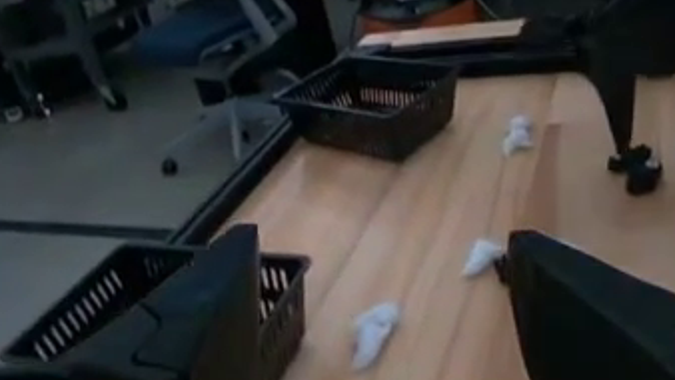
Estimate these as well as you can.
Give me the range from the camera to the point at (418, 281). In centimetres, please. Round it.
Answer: About 43 cm
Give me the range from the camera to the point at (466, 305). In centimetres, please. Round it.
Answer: About 40 cm
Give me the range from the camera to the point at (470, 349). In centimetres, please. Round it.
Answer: About 37 cm
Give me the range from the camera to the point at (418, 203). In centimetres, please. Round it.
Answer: About 51 cm
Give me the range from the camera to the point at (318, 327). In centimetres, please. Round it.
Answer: About 42 cm
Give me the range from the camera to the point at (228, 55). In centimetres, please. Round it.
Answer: About 245 cm
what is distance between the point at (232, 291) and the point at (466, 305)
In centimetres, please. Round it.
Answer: About 33 cm
